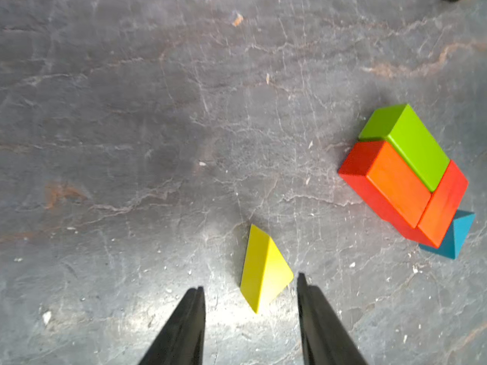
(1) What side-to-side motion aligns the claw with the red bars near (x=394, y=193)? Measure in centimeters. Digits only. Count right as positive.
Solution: 10.0
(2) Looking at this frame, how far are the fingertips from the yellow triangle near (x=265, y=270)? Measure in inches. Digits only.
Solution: 2.1
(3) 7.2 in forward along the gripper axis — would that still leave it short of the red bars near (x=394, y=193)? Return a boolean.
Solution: false
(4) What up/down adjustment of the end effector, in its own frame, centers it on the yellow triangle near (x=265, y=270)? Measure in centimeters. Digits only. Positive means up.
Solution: -3.1
